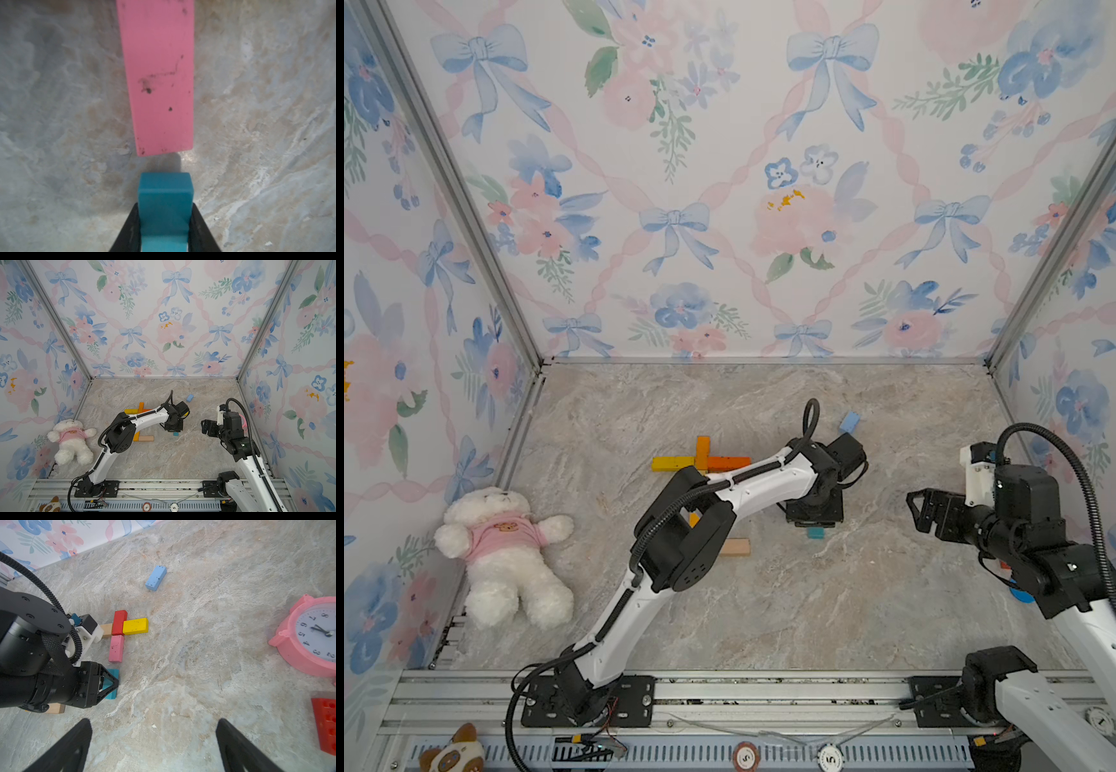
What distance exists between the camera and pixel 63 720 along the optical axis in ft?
1.027

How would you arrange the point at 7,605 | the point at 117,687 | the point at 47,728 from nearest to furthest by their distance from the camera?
the point at 7,605
the point at 117,687
the point at 47,728

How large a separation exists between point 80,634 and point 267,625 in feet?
1.129

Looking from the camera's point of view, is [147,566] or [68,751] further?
[147,566]

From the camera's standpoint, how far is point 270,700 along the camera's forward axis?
0.804ft

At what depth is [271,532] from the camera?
1.121ft

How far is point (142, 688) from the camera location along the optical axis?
0.974 ft

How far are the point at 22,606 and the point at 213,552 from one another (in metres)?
0.393

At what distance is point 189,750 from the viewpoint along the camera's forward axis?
9.67 inches

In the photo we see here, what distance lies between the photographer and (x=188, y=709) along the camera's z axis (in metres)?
0.266

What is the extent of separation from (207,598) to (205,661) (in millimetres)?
137

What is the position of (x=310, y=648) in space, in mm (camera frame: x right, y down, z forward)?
(208, 3, 228)

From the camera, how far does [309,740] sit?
22.1 centimetres

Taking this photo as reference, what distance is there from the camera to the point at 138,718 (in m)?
0.279

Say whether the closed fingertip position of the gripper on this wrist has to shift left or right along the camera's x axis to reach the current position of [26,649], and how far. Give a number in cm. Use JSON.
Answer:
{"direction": "left", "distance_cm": 13.1}

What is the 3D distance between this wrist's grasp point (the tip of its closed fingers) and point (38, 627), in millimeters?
135

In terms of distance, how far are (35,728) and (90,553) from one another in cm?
53.5

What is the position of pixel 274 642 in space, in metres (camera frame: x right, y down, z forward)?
(0.178, -0.006, 0.258)

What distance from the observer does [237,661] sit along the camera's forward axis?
0.274 meters

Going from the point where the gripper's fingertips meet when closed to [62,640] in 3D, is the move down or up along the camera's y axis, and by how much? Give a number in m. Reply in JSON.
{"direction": "up", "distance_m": 0.056}

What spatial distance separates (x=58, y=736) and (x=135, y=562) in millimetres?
471

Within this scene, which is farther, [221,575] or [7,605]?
[221,575]

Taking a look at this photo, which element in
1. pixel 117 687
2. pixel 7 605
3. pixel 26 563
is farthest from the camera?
pixel 26 563

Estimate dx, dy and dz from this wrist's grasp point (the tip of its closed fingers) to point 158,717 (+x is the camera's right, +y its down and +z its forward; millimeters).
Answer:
(-11, 78, 177)

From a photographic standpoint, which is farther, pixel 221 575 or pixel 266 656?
pixel 221 575

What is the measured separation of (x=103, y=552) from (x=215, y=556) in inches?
14.68

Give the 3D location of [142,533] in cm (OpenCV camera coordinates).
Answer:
(-8.5, -34.3, 45.4)
